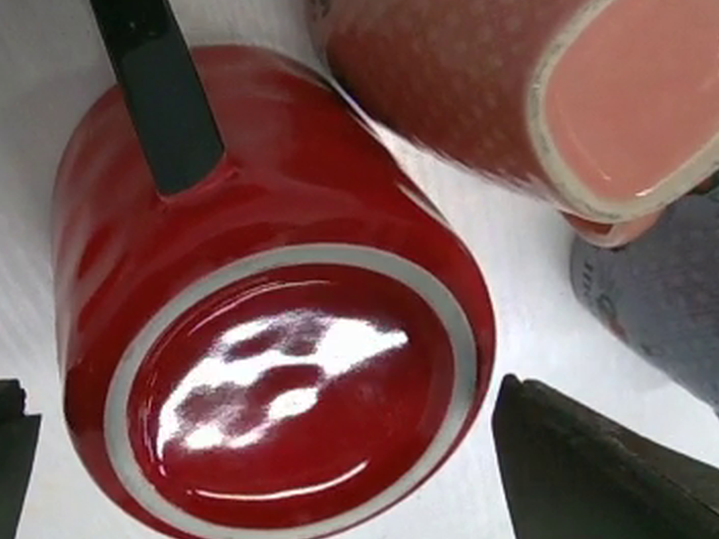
Moving forward 0.6 inches along where it's aimed, does the hand stay short of the orange mug near (524, 7)?
Answer:
yes
The orange mug near (524, 7), relative to the gripper: left side or right side?
Answer:
right
